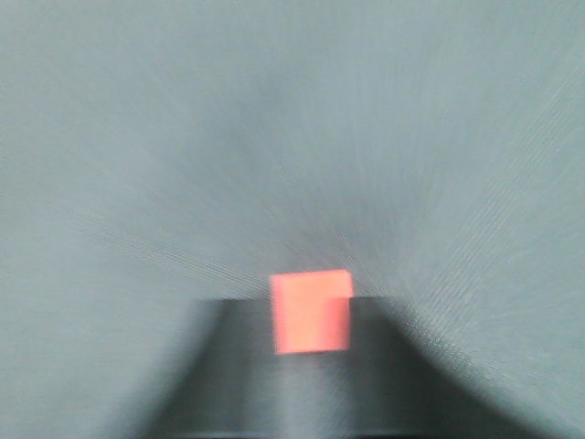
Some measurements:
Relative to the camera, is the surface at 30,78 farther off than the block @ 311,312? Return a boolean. True
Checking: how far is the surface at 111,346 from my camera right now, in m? 0.243
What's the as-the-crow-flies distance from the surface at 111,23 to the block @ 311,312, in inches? 9.1
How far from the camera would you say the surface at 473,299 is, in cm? 24.3
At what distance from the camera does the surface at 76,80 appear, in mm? 289
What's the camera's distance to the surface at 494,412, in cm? 7.1
